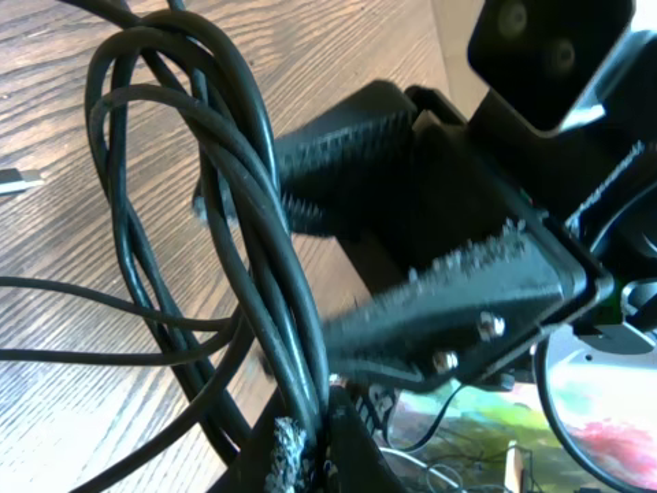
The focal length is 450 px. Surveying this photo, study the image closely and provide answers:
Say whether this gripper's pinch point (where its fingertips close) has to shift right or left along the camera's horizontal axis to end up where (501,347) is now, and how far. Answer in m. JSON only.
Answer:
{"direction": "right", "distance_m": 0.056}

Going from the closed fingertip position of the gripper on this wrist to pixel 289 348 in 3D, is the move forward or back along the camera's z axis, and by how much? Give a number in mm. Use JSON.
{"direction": "back", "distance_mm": 22}

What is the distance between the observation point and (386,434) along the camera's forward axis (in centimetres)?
46.1

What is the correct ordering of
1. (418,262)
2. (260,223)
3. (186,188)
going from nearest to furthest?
(260,223) < (418,262) < (186,188)

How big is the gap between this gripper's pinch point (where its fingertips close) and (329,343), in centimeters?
1.7

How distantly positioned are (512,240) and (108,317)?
19.9 cm

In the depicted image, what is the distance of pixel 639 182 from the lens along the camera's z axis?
0.492ft

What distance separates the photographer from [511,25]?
4.81 inches

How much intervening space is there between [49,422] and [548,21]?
0.247 m

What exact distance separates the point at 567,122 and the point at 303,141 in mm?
73

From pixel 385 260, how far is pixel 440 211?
29 mm

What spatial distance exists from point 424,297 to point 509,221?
0.140 feet

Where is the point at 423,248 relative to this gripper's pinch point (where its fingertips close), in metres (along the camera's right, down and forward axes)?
(0.038, -0.033, 0.068)

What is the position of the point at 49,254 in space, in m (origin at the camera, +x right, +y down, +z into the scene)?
(-0.131, 0.004, 0.204)

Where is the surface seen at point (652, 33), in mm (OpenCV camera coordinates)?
(74, -49, 102)

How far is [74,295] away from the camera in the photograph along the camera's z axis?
21.4 cm

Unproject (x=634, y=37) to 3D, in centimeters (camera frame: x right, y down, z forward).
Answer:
(7.0, -4.8, 10.2)

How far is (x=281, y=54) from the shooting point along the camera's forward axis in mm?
378

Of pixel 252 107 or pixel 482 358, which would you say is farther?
pixel 482 358

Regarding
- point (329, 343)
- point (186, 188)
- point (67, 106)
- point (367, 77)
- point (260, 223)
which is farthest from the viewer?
point (367, 77)

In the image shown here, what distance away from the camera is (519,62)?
0.123 m

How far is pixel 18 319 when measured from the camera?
0.627 ft

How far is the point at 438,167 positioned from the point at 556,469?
166.6 cm

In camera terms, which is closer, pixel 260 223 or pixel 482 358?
pixel 260 223

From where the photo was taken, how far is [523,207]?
13.8 cm

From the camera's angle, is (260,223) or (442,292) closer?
(260,223)

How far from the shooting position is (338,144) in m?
0.142
